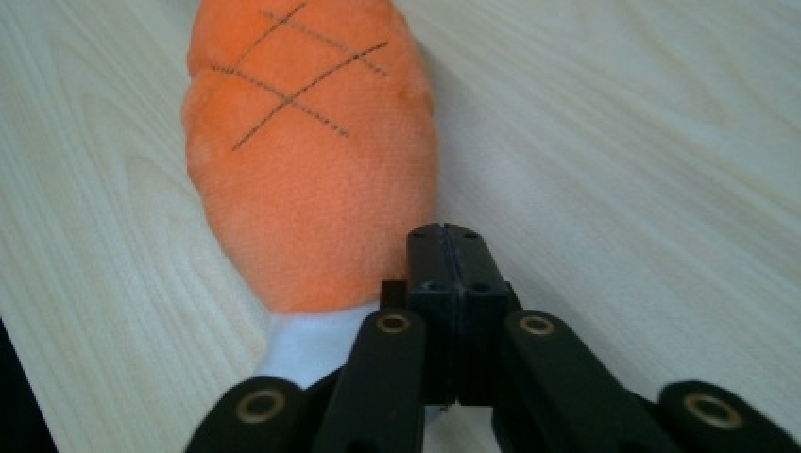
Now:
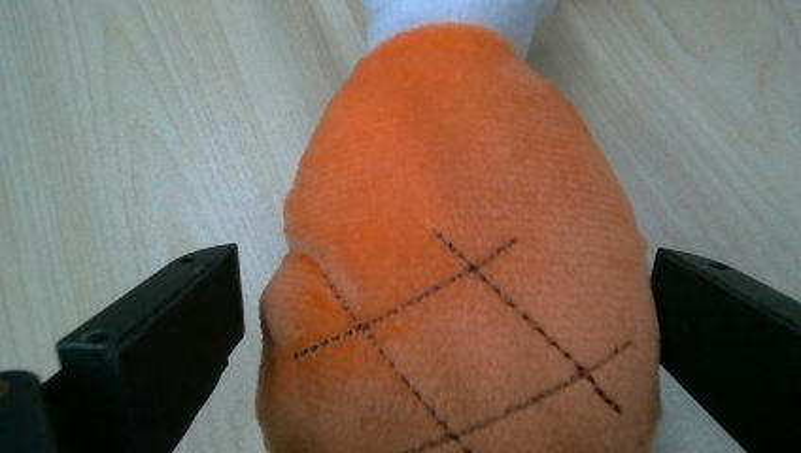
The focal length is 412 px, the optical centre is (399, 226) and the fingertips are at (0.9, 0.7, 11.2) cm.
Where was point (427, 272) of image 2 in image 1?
[258, 29]
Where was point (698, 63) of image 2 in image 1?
out of view
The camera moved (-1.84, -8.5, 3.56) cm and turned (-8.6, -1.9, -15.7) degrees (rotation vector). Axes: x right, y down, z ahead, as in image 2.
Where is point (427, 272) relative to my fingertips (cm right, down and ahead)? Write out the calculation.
Same point in image 1: (258, 29)
Lens distortion: small
With the camera's turn undone = (258, 29) rotated by (8.6, 1.9, 15.7) degrees = (332, -84)
Shift in y = -84 − 272 = -356 px
Pixels from centre = -84 − 226 = -310 px
Depth = (focal length × move down − pixels from centre × move ahead) ÷ shift = (412 × (-8.5) − (-310) × 3.56) ÷ (-356) = (-3502 − (-1103.6)) ÷ (-356) = -2398.4 ÷ (-356) = 6.7 cm
Right of the camera = (x − centre x) × depth ÷ focal length = (427 − 399) × 6.7 ÷ 412 = 0.5 cm
Down from the camera = (y − centre y) × depth ÷ focal length = (272 − 226) × 6.7 ÷ 412 = 0.7 cm
Offset = (right, down, depth) − fingertips = (0.5, 0.7, 6.7) − (0.9, 0.7, 11.2) = (-0.4, 0.0, -4.5) cm
Between the fingers? maybe
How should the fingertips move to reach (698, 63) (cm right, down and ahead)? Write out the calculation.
Same point in image 1: out of view, so can't triangulate
Depth ≈ 11.8 cm
Right of the camera = (x − centre x) × depth ÷ focal length = (698 − 399) × 11.8 ÷ 412 = 8.6 cm
Down from the camera = (y − centre y) × depth ÷ focal length = (63 − 226) × 11.8 ÷ 412 = -4.7 cm
Offset = (right, down, depth) − fingertips = (8.6, -4.7, 11.8) − (0.9, 0.7, 11.2) = (7.7, -5.4, 0.6) cm
Between the fingers? no
